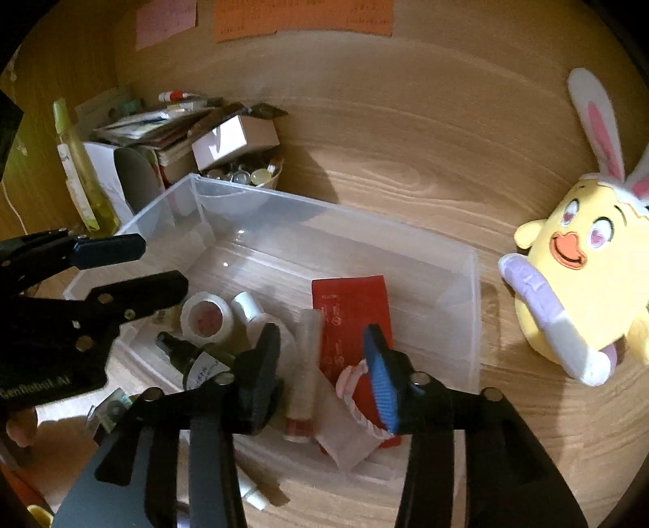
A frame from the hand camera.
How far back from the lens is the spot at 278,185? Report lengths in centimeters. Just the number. 31.5
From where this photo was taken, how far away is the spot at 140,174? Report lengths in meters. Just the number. 0.206
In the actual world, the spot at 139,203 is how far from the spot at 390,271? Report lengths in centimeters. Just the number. 27.0
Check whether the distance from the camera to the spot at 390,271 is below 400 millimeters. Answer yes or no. Yes.
